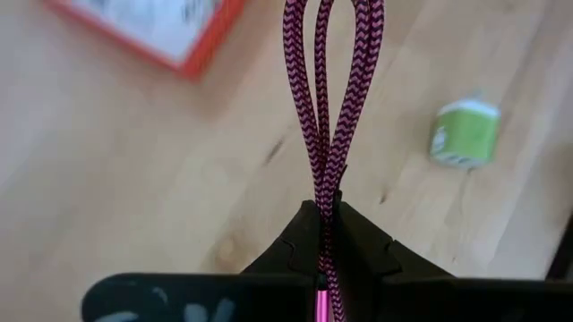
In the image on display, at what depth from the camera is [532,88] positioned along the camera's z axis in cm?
24.1

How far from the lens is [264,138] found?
0.209 meters

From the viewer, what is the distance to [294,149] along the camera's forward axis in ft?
0.691

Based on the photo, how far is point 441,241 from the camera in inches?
8.52

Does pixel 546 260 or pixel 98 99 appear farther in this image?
pixel 546 260

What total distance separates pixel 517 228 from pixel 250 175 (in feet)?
0.697

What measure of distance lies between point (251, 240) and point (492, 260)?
18.5cm

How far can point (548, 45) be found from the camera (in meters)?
0.248

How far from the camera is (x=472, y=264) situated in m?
0.217

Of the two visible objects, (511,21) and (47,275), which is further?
(511,21)

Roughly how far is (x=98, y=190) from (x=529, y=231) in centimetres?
32.1

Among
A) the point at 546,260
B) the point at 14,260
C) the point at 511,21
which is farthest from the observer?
the point at 511,21

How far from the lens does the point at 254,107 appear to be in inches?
8.30

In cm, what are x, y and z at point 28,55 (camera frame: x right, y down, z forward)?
(-17.8, -7.5, 19.6)

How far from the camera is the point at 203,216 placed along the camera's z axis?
0.649 feet

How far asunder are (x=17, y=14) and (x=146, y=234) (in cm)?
17.6

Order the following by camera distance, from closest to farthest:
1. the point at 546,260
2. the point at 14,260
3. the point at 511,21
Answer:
1. the point at 14,260
2. the point at 546,260
3. the point at 511,21

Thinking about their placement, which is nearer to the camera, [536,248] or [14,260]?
[14,260]

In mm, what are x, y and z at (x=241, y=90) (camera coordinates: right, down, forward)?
(-35, -53, 211)

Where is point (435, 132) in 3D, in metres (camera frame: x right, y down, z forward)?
(0.110, -0.024, 0.217)

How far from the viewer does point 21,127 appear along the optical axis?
0.190 metres

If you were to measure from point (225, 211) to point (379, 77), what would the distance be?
0.506 feet

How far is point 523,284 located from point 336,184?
0.064 m
